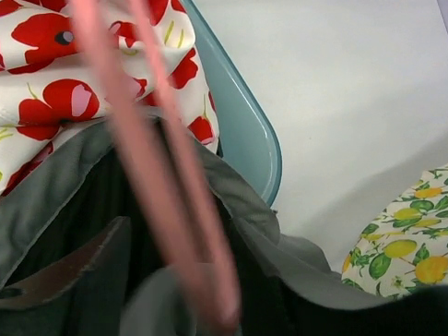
If an object sitting exactly at the photo's centre swapped places with the cloth seen at 418,245, which way would that object move, left or right?
[a] right
[b] left
Answer:
[a]
Turned upside down by a half turn, would the image show the cloth seen at 418,245 in its right half?
[a] yes
[b] no
Answer:
[b]
